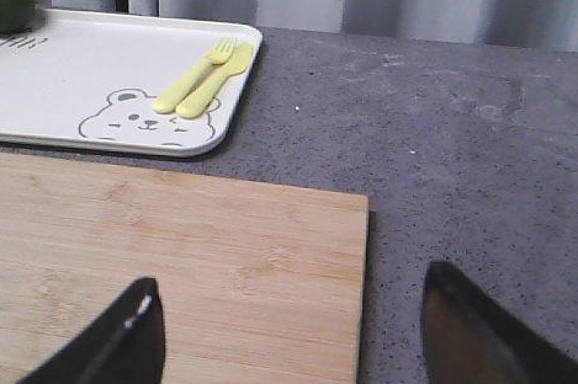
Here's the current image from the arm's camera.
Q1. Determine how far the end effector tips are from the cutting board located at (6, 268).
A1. The cutting board located at (6, 268) lies roughly 0.29m from the fingertips.

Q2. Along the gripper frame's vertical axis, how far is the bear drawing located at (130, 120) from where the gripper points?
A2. For the arm to point straight at the bear drawing located at (130, 120), its up/down shift in the end effector's frame is 0.09m down.

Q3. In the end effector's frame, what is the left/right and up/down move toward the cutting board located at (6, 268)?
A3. The alignment correction needed for the cutting board located at (6, 268) in the tool frame is 0.17m left and 0.12m down.

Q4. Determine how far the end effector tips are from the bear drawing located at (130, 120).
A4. The bear drawing located at (130, 120) lies roughly 0.44m from the fingertips.

